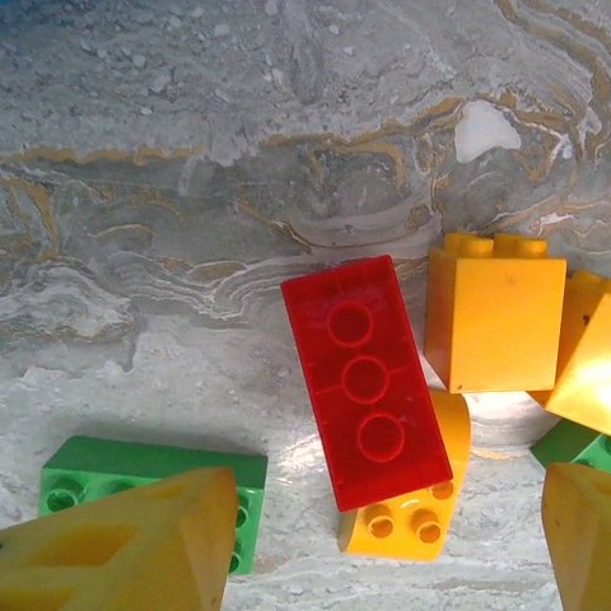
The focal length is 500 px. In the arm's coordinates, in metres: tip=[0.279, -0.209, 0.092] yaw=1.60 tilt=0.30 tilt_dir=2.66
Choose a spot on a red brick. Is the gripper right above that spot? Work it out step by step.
Red brick: pixel (365, 382)
Where the gripper would land: (363, 406)
Error right in the image ≈ 0.001 m
Error up in the image ≈ 0.006 m
Image right, in the arm's axes = (cos(yaw), sin(yaw)) = (cos(1.60), sin(1.60)) = (-0.029, 1.000)
Image up, in the arm's axes = (-sin(yaw), cos(yaw)) = (-1.000, -0.029)
Move = error right × image right + error up × image up = 0.001 × (-0.029, 1.000) + 0.006 × (-1.000, -0.029) = (-0.006, 0.001) m
New position = tip + move = (0.279, -0.209) + (-0.006, 0.001) = (0.273, -0.208) m
Distance to move = √((-0.006)² + 0.001²) = 0.006 m
Lined up (within 0.02 m)? 0.006 < 0.02, so yes
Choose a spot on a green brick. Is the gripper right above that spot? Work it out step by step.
Green brick: pixel (158, 461)
Where the gripper would land: (363, 406)
Error right in the image ≈ -0.063 m
Error up in the image ≈ -0.024 m
Image right, in the arm's axes = (cos(yaw), sin(yaw)) = (cos(1.60), sin(1.60)) = (-0.029, 1.000)
Image up, in the arm's axes = (-sin(yaw), cos(yaw)) = (-1.000, -0.029)
Move = error right × image right + error up × image up = -0.063 × (-0.029, 1.000) + (-0.024) × (-1.000, -0.029) = (0.026, -0.062) m
New position = tip + move = (0.279, -0.209) + (0.026, -0.062) = (0.305, -0.271) m
Distance to move = √(0.026² + (-0.062)²) = 0.067 m
Lined up (within 0.02 m)? 0.067 ≥ 0.02, so no
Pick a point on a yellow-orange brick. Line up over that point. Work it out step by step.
Yellow-orange brick: pixel (407, 516)
Where the gripper would land: (363, 406)
Error right in the image ≈ 0.016 m
Error up in the image ≈ -0.044 m
Image right, in the arm's axes = (cos(yaw), sin(yaw)) = (cos(1.60), sin(1.60)) = (-0.029, 1.000)
Image up, in the arm's axes = (-sin(yaw), cos(yaw)) = (-1.000, -0.029)
Move = error right × image right + error up × image up = 0.016 × (-0.029, 1.000) + (-0.044) × (-1.000, -0.029) = (0.044, 0.017) m
New position = tip + move = (0.279, -0.209) + (0.044, 0.017) = (0.323, -0.192) m
Distance to move = √(0.044² + 0.017²) = 0.047 m
Lined up before the move (within 0.02 m)? 0.047 ≥ 0.02, so no
